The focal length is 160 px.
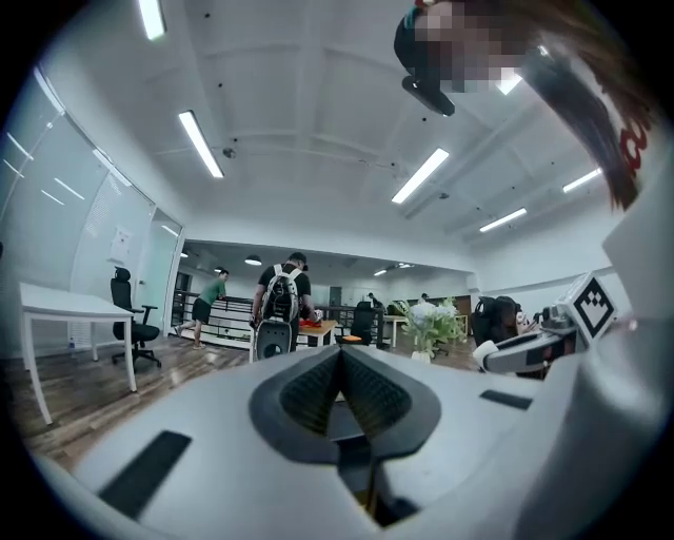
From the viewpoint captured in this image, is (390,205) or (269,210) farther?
(390,205)

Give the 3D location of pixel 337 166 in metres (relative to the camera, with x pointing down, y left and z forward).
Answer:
(-1.990, 0.005, 2.759)

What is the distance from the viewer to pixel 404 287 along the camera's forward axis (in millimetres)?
5250

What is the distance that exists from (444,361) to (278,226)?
4198 millimetres

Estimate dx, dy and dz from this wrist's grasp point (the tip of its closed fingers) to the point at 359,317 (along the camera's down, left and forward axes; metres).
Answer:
(0.817, -0.380, 2.627)

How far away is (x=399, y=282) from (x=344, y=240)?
9.703ft

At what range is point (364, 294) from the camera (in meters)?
4.977

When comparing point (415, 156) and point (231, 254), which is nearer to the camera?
point (415, 156)

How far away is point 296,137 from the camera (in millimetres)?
2149

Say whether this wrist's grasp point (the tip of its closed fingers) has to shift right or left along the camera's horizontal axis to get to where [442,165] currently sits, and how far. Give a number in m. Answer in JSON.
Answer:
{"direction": "right", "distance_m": 1.929}

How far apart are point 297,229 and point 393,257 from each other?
220.0cm

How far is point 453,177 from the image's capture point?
2.321 m

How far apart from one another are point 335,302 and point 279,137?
4290mm

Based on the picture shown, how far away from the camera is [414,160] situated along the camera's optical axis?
237.8 cm

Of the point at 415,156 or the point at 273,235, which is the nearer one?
the point at 415,156

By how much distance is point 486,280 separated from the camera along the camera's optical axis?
380.6cm

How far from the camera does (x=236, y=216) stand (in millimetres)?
2914

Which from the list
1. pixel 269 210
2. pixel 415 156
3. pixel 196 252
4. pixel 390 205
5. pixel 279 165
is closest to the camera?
pixel 415 156

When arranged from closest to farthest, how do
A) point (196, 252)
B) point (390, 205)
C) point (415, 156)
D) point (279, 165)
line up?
point (415, 156) < point (279, 165) < point (390, 205) < point (196, 252)

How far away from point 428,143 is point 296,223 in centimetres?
284.0

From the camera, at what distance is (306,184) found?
3234 millimetres

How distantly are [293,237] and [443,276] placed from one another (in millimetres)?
5516

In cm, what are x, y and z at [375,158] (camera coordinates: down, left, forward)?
(-201.5, -68.7, 252.4)

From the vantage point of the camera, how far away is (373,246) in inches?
136.24

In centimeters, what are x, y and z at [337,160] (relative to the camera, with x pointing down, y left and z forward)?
(-202.4, 0.5, 263.8)

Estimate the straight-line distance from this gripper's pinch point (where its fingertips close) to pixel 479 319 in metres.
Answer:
1.259

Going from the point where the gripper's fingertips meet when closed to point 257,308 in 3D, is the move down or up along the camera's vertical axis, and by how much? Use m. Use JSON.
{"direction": "down", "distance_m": 0.357}
